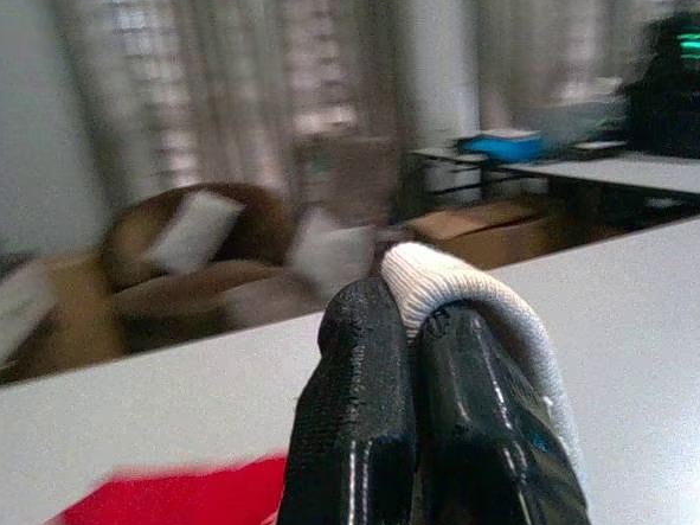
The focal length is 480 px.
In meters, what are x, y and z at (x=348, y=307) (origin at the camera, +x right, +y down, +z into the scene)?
(0.000, 0.008, 0.081)

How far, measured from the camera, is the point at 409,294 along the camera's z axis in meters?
0.082

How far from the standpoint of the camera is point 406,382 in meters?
0.066

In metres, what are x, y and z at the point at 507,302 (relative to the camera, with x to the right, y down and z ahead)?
(0.027, 0.007, 0.081)

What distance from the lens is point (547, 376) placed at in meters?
0.081

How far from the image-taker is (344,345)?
72mm

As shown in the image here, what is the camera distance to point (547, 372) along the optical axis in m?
0.082

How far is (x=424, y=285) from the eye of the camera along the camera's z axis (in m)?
0.082

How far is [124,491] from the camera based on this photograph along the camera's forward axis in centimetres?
38.2

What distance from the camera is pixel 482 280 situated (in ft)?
0.271

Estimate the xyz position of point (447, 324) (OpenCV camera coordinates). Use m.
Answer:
(0.015, 0.010, 0.075)

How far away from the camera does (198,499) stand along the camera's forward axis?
35.9 cm
